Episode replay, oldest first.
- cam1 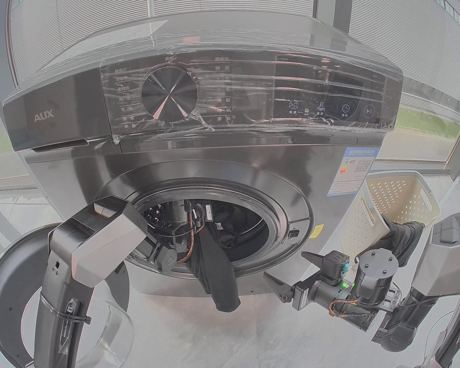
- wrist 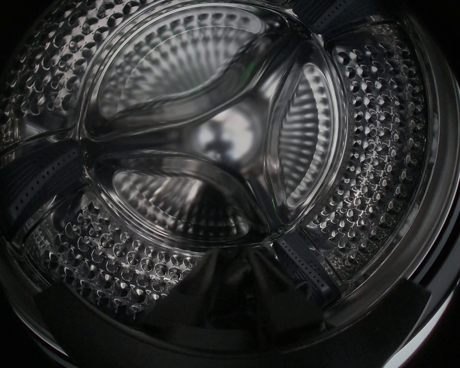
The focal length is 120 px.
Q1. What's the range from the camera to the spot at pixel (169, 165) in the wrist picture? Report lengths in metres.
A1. 0.177

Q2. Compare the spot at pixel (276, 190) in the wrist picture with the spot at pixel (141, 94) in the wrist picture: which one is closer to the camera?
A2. spot at pixel (141, 94) in the wrist picture

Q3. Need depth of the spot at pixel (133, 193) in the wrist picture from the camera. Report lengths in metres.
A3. 0.184

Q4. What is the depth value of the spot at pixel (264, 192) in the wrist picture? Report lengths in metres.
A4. 0.218

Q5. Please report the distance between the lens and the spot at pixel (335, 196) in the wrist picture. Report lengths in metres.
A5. 0.224

